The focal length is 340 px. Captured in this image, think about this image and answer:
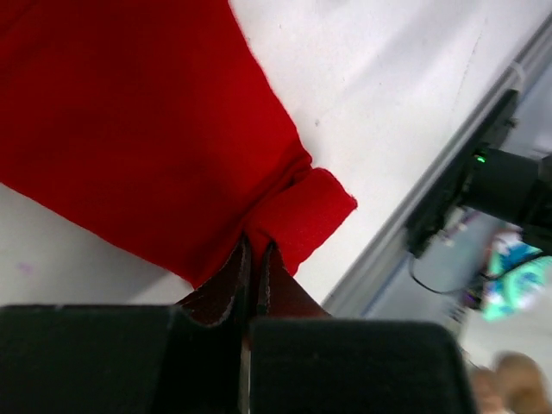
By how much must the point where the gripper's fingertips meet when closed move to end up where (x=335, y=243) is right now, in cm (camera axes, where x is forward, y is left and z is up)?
(8.3, -4.7, -0.6)

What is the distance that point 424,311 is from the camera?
50.6cm

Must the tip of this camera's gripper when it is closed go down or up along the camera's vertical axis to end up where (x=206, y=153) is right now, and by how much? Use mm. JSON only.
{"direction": "up", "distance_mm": 39}

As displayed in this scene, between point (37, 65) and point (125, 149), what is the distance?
0.103 ft

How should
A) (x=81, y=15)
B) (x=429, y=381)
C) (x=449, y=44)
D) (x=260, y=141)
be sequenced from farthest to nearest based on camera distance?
(x=449, y=44) → (x=260, y=141) → (x=81, y=15) → (x=429, y=381)

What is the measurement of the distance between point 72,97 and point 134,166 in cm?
2.7

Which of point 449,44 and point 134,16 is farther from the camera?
point 449,44

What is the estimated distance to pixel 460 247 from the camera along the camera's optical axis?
0.492 metres

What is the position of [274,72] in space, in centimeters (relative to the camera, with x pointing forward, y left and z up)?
(13.6, 0.0, 5.6)

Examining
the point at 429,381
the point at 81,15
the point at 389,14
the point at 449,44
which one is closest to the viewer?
the point at 429,381

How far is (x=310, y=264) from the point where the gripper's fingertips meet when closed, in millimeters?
79

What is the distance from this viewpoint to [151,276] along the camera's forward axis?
0.448 feet

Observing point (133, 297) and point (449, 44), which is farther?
point (449, 44)

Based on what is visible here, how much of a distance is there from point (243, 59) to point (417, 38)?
0.130m

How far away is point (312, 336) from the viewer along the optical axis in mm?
33

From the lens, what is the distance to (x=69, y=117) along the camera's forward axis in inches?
3.69

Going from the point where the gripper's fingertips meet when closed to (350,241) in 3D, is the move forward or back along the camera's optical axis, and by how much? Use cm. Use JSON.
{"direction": "forward", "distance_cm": 9.7}

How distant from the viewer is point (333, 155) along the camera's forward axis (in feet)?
0.616

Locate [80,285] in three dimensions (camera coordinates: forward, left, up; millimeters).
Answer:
(117, 68, -27)

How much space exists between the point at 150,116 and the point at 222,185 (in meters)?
0.039

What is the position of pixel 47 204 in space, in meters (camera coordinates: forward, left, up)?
(0.098, 0.067, 0.001)

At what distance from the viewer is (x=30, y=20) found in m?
0.080

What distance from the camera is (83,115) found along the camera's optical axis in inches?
3.78

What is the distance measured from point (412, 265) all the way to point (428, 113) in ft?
0.588

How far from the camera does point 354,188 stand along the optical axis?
0.721 feet

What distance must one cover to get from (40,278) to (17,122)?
49 millimetres

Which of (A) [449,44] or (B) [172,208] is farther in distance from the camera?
(A) [449,44]
